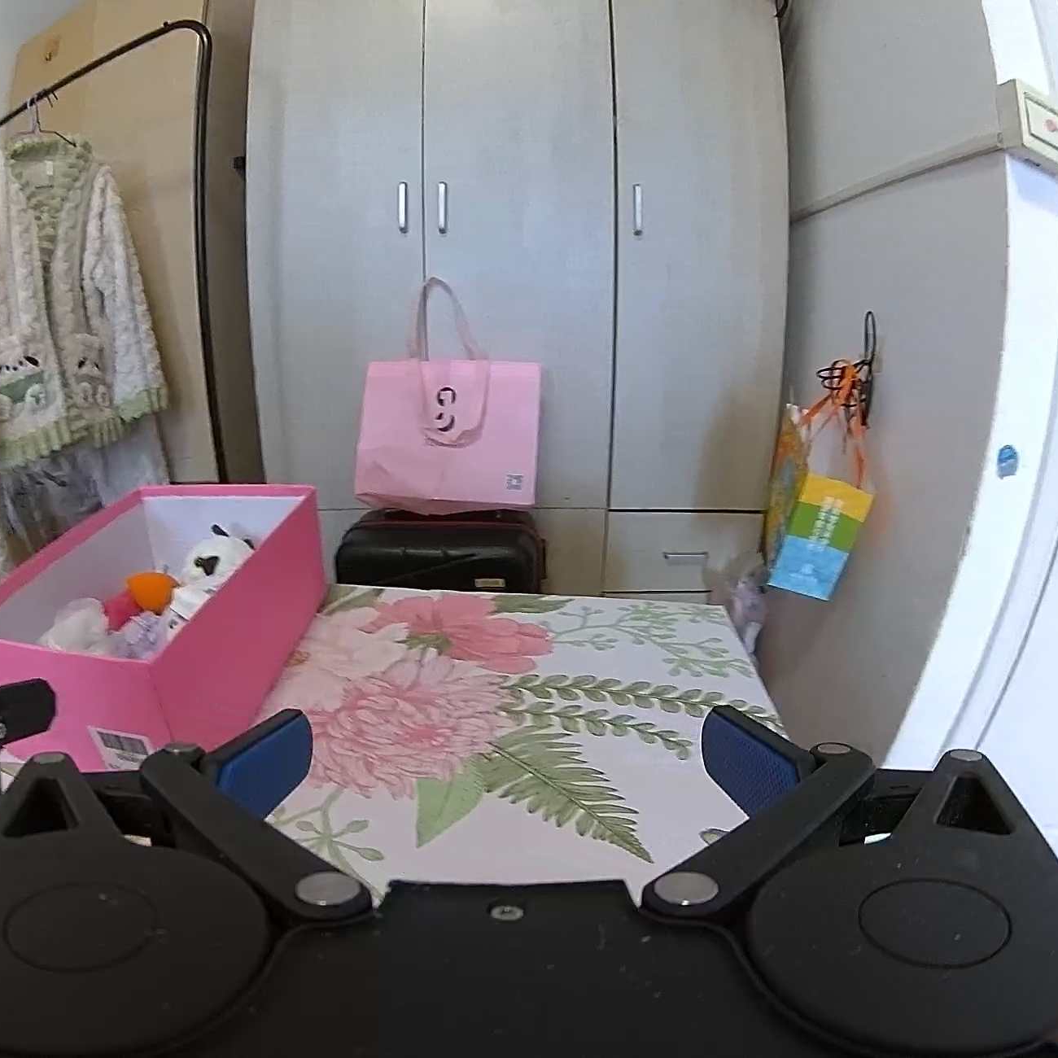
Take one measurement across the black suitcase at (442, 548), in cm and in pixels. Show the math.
True size ≈ 35.6 cm
Edges: (340, 544), (545, 553)
Size in pixels = sqrt((545 - 340)^2 + (553 - 544)^2) = 205 px
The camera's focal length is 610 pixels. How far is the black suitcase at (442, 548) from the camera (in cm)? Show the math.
Depth = focal length * true size / size in pixels = 610 * 35.6 / 205 = 105.9 cm
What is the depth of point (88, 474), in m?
1.230
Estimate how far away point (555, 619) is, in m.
0.535
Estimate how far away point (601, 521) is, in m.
1.221
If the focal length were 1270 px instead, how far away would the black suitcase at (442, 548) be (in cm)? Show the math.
Depth = focal length * true size / size in pixels = 1270 * 35.6 / 205 = 220.5 cm
